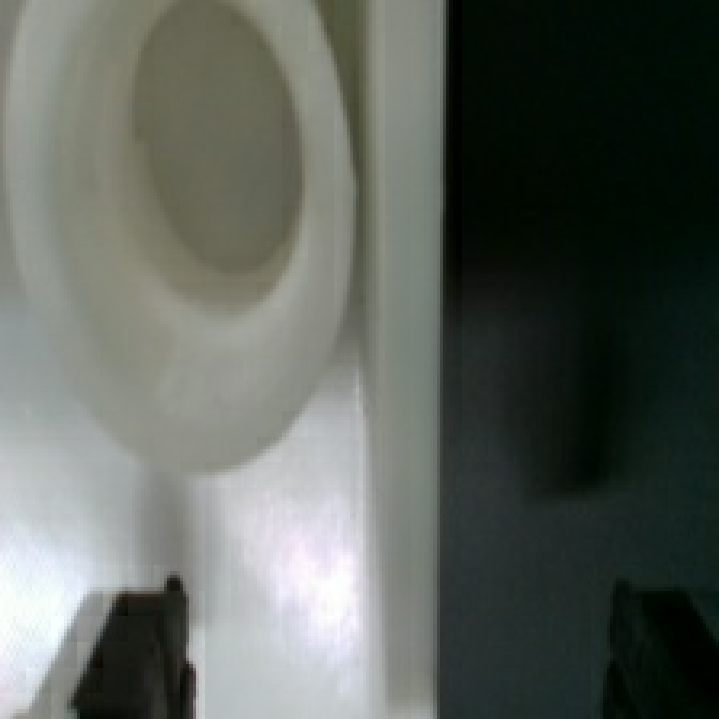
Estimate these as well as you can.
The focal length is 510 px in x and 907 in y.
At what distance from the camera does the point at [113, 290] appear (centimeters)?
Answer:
Roughly 8.4 centimeters.
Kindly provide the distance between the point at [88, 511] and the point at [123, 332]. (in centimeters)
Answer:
Roughly 2.8 centimeters.
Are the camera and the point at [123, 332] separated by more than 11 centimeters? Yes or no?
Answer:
No.
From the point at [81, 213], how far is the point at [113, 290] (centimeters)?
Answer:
Roughly 0.8 centimeters.
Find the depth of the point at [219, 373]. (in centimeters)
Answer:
Roughly 8.7 centimeters.
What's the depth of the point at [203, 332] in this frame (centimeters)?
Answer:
Roughly 8.7 centimeters.
